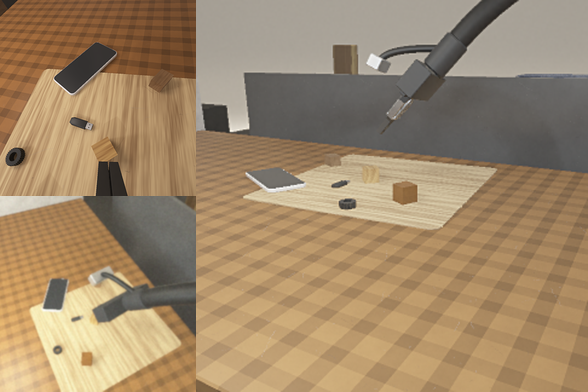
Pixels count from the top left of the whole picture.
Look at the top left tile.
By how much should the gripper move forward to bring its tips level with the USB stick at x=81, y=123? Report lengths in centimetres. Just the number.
11.5
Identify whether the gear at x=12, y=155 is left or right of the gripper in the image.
left
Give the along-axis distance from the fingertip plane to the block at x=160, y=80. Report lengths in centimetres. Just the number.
14.0
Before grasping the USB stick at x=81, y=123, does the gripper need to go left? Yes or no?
Yes
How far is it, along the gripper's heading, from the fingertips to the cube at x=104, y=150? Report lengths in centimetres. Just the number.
6.4
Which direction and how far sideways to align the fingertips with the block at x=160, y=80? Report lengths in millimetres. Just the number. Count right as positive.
110
